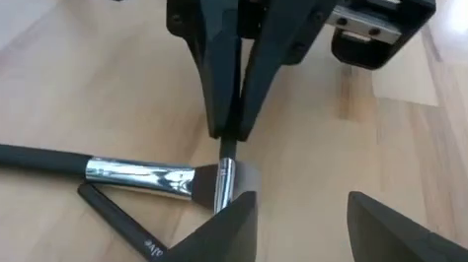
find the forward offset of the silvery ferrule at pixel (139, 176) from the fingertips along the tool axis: 0.027 m
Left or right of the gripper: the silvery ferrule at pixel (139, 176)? left
